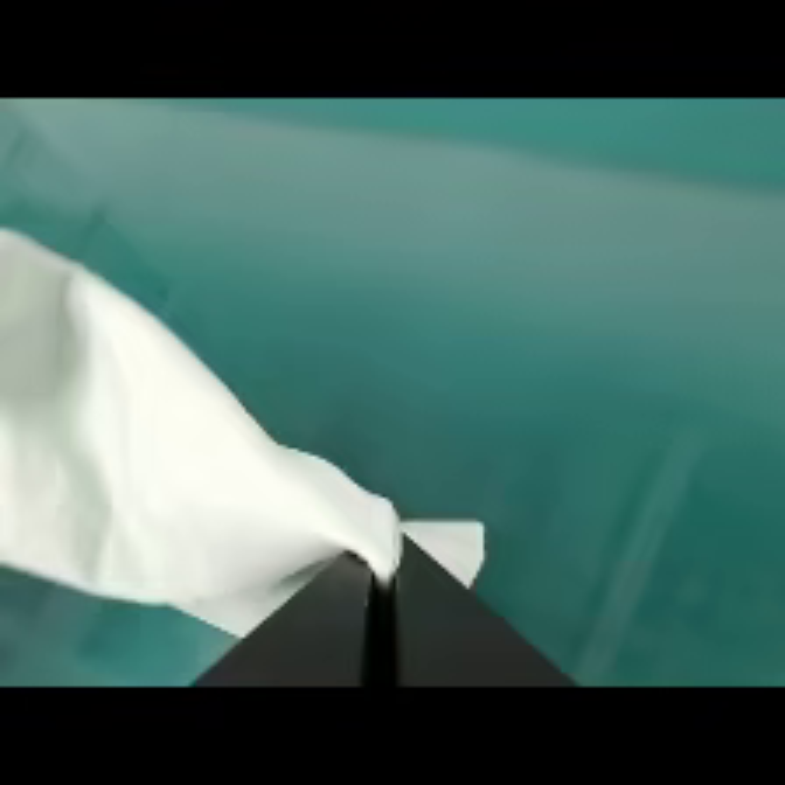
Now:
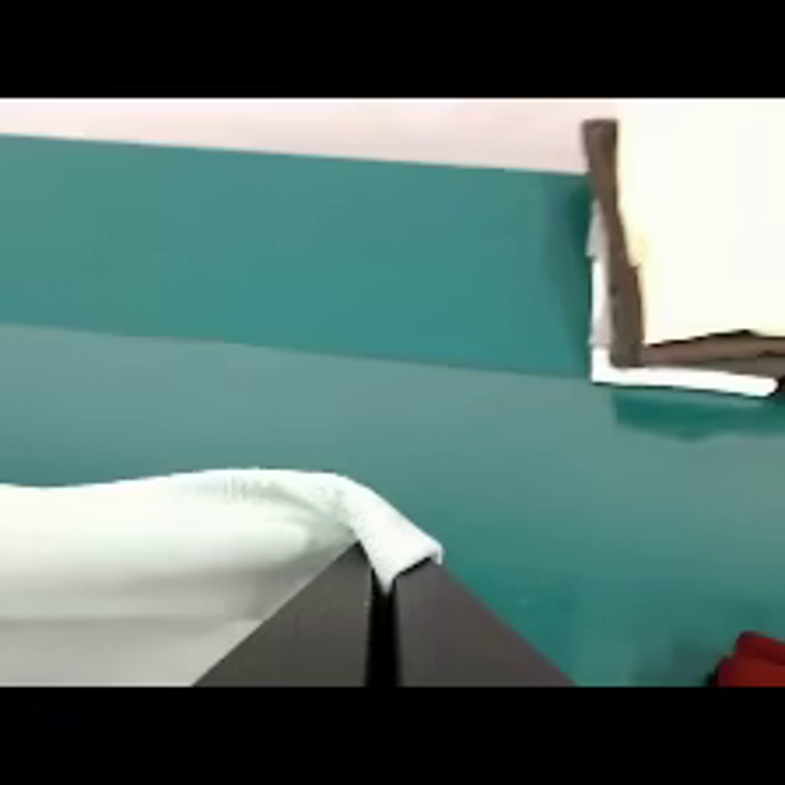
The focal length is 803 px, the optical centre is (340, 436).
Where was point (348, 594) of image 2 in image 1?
on the gripper
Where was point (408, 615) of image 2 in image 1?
on the gripper
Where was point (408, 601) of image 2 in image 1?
on the gripper
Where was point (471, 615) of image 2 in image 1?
on the gripper
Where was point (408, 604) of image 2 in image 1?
on the gripper
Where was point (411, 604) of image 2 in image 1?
on the gripper
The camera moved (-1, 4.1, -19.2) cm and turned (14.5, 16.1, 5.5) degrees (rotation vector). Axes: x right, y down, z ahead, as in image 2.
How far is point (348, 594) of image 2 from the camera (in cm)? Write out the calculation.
Match in image 1: it moves with the camera, so can't triangulate
Depth ≈ 13.4 cm
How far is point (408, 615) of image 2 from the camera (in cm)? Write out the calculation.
Match in image 1: it moves with the camera, so can't triangulate
Depth ≈ 13.1 cm
